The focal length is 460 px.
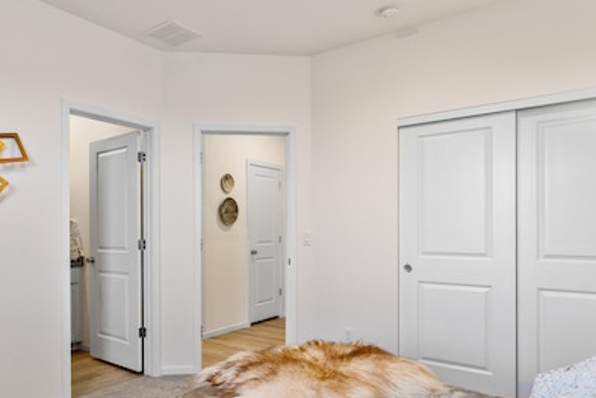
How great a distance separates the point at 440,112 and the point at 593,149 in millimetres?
924

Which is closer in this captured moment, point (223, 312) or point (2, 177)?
point (2, 177)

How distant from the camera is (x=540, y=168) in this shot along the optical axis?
326 cm

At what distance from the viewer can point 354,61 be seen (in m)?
3.90

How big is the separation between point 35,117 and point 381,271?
2736 millimetres

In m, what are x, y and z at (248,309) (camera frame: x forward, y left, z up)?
(5.61, 0.63, -1.38)

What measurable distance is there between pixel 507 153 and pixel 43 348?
3.34 meters

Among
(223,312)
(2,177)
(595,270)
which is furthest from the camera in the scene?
(223,312)

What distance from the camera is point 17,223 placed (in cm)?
263

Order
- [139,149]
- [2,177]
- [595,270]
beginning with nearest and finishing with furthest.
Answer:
[2,177]
[595,270]
[139,149]

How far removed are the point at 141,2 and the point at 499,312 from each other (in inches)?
125

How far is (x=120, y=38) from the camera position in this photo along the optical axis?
3.43 meters

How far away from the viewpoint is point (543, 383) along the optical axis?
1.33 metres

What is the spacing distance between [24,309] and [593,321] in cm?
351

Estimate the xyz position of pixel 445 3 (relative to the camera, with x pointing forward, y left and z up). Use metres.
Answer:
(3.34, -0.94, 1.28)

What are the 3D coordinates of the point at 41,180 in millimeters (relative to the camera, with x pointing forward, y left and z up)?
(2795, 1678, 123)

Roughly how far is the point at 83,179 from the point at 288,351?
11.3 ft

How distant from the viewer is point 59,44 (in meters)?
2.97

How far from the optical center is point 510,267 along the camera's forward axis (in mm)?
3287

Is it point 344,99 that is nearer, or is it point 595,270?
point 595,270

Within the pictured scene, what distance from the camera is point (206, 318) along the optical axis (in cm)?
492

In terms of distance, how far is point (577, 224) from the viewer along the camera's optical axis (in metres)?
3.14

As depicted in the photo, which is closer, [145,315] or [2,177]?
[2,177]
